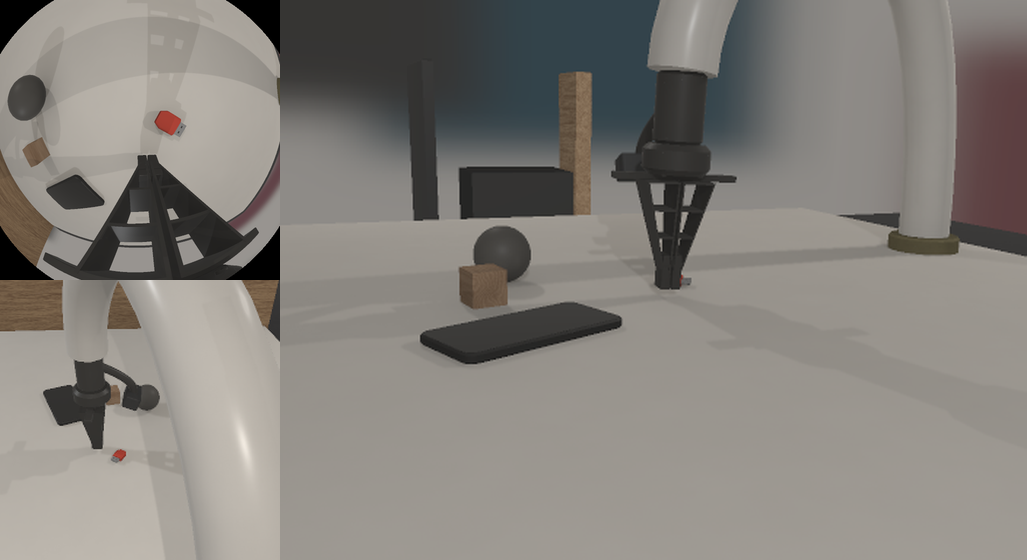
Question: what depth is the cube @ (36,152) at
Measure in cm. A rough figure will do.
Answer: about 9 centimetres

Question: what depth is the phone @ (74,194) at
Measure in cm. A rough figure will do.
Answer: about 13 centimetres

Question: what depth is the ball @ (35,100) at
Measure in cm. A rough figure will do.
Answer: about 6 centimetres

Question: what depth is the plug @ (169,123) at
Measure in cm. A rough figure will do.
Answer: about 9 centimetres

Question: what depth is point (149,110) at
Measure in cm. A rough figure will do.
Answer: about 10 centimetres

Question: what depth is point (186,69) at
Measure in cm. A rough figure will do.
Answer: about 8 centimetres

